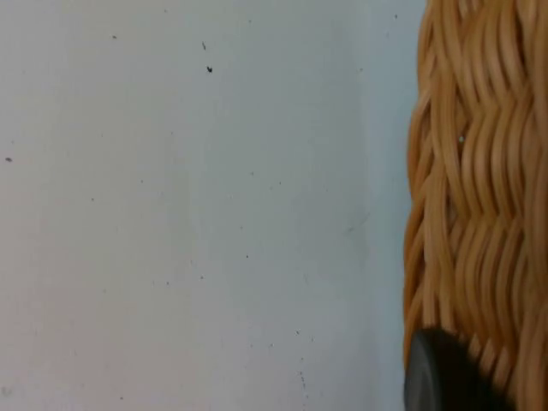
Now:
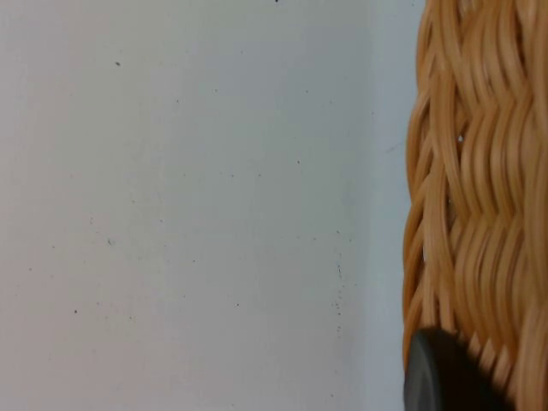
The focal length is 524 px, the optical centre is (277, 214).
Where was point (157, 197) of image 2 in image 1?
[66, 329]
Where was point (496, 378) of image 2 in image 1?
on the gripper
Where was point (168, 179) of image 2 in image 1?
[80, 303]
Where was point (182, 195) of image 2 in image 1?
[101, 321]
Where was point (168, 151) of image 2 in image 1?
[79, 266]
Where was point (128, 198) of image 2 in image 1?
[25, 335]
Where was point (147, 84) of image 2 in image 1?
[49, 185]
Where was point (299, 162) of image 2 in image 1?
[246, 259]
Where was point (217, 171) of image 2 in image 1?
[145, 284]
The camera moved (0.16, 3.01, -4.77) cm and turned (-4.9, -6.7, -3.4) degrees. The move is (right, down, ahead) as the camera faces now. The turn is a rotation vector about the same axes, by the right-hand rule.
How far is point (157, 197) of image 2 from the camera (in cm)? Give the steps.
In image 1: (66, 329)
Lens distortion: small
Without the rotation = (66, 329) rotated by (4.9, 6.7, 3.4) degrees = (132, 269)
Shift in y = 269 − 197 = 72 px
Pixels from centre = 269 − 214 = 55 px
Depth = (focal length × move down − pixels from centre × move ahead) / shift = (524 × 3.01 − 55 × (-4.77)) / 72 = (1577.24 − (-262.35)) / 72 = 1839.59 / 72 = 25.5 cm
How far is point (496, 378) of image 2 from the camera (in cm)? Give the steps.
In image 1: it moves with the camera, so can't triangulate
Estimated depth ≈ 9.3 cm
